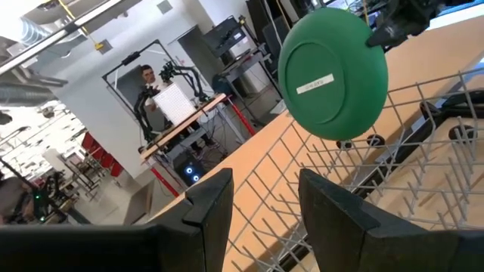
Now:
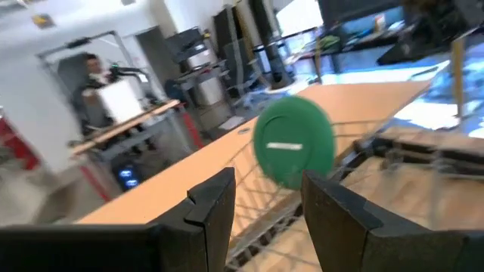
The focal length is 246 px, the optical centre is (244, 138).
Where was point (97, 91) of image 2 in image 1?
[154, 98]
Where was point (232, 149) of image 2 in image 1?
[281, 133]
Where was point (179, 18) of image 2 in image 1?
[214, 12]
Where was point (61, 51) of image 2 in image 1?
[119, 68]
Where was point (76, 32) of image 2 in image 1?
[130, 49]
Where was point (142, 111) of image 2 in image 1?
[194, 110]
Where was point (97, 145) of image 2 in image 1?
[160, 148]
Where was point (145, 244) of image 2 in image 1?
on the gripper
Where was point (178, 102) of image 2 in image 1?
[224, 95]
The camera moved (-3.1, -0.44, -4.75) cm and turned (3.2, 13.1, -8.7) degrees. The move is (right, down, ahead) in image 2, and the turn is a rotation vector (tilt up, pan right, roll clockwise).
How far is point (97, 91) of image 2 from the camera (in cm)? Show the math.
Same point in image 1: (154, 98)
Lens distortion: small
Corrected for the turn = (154, 98) rotated by (-3.2, -13.1, 8.7) degrees = (92, 89)
Parallax in x = 92 - 97 = -5 px, too small to triangulate
Depth by eye ≈ 239.4 cm
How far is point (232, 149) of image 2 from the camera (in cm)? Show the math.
Same point in image 1: (281, 133)
Lens distortion: small
Corrected for the turn = (281, 133) rotated by (-3.2, -13.1, 8.7) degrees = (224, 148)
Parallax in x = 224 - 232 = -8 px, too small to triangulate
Depth by eye ≈ 110.9 cm
